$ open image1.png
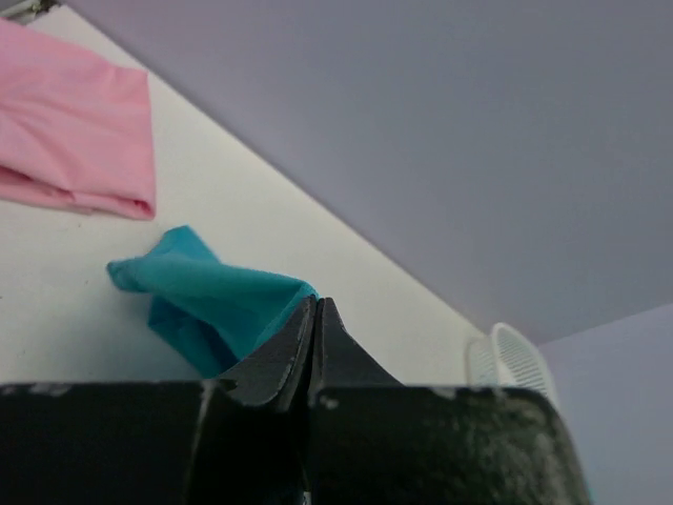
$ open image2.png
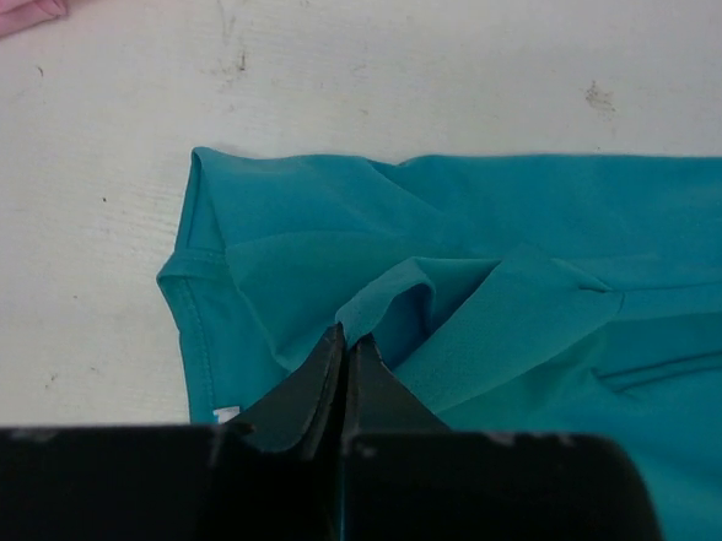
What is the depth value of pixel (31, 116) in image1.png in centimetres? 44.4
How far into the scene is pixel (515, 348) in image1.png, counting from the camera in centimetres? 96.5
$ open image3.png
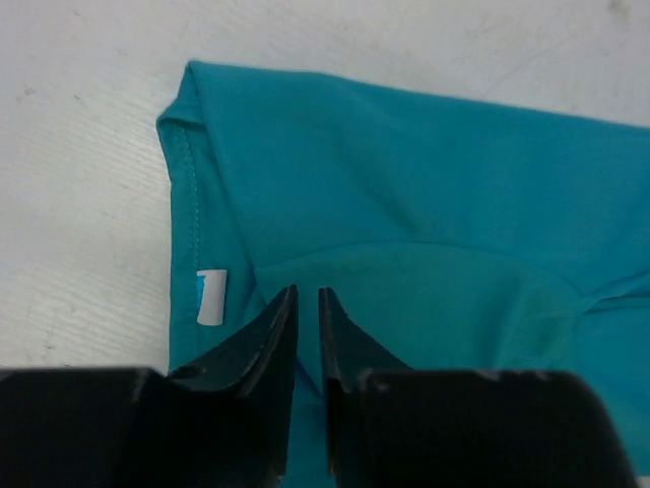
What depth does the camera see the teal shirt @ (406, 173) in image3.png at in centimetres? 19.9
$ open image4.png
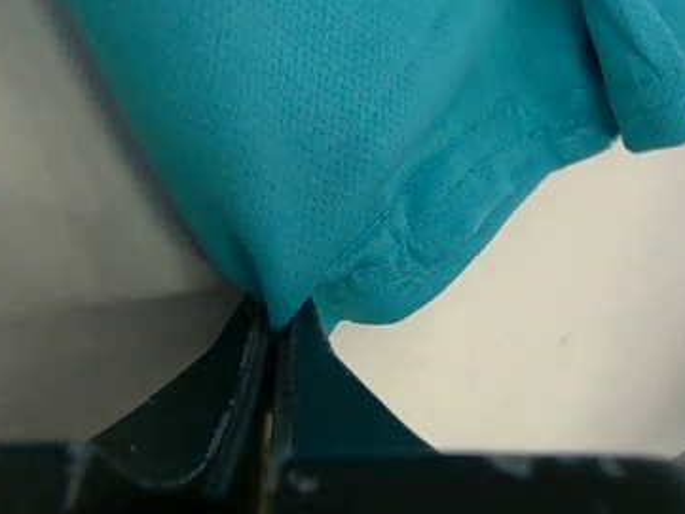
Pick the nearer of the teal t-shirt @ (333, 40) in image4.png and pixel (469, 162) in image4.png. teal t-shirt @ (333, 40) in image4.png
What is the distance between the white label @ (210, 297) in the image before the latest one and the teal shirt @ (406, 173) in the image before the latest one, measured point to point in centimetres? 11.2
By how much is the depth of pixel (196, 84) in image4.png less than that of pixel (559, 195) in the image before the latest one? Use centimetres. 10.8
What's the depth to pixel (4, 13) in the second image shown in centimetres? 22.3
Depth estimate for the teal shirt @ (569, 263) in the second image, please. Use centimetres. 24.3
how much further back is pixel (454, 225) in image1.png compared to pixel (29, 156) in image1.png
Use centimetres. 35.9
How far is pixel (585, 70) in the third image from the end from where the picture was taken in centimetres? 26.6
